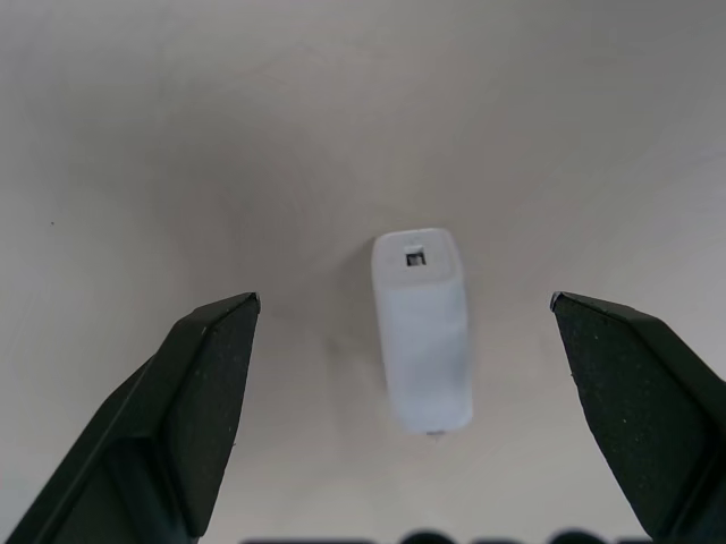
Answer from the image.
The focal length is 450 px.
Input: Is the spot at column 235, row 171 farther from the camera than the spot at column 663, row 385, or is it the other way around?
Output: the spot at column 235, row 171
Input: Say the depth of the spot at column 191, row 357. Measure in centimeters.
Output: 6.8 cm
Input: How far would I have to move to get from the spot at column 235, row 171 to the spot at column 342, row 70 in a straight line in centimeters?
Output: 3.7 cm
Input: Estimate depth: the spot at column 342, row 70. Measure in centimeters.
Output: 10.5 cm
